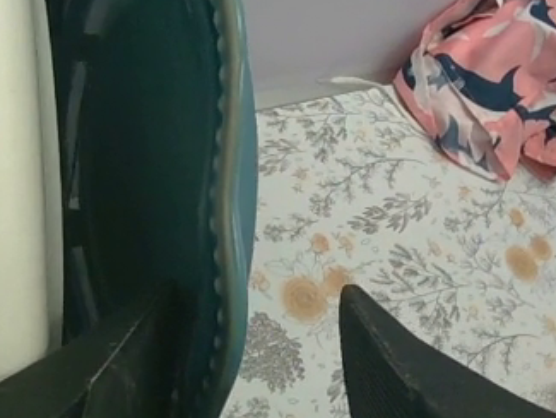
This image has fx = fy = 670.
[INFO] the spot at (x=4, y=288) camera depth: 10.6 cm.
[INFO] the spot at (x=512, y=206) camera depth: 71.9 cm.
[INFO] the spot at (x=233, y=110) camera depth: 11.4 cm.
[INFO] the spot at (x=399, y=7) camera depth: 66.5 cm.
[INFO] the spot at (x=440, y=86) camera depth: 70.7 cm.
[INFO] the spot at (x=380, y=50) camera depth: 72.4 cm.
